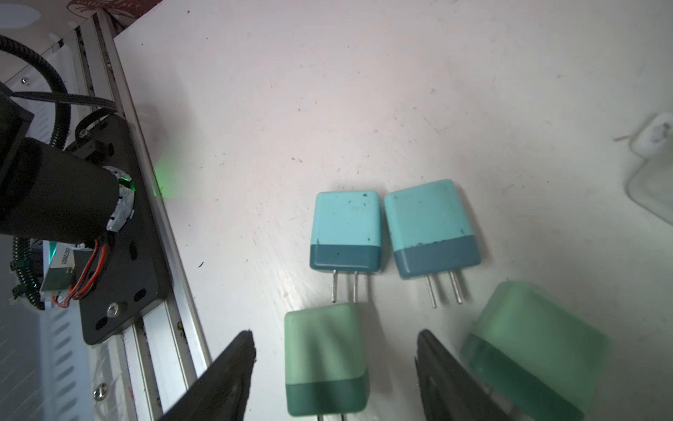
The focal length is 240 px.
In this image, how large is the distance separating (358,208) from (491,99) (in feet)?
0.406

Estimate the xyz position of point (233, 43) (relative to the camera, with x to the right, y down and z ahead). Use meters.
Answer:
(-0.107, -0.161, 0.248)

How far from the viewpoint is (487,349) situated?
0.106 metres

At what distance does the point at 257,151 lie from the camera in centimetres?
20.1

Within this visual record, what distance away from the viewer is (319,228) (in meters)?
0.140

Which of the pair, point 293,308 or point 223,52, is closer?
point 293,308

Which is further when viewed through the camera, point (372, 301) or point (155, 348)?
point (155, 348)

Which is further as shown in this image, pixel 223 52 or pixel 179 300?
pixel 223 52

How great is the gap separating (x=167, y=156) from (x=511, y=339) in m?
0.285

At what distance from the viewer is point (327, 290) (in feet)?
0.508

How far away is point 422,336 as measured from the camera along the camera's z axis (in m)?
0.089

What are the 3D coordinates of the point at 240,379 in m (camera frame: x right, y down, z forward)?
(-0.033, 0.056, 0.081)

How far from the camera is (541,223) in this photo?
0.452 feet

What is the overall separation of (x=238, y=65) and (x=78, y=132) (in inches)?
6.98

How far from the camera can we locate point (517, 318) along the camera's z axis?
0.107m

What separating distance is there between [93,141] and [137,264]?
13.3 cm

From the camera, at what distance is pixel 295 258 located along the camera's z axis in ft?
0.544

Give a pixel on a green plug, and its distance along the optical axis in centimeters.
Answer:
(324, 350), 12.1 centimeters
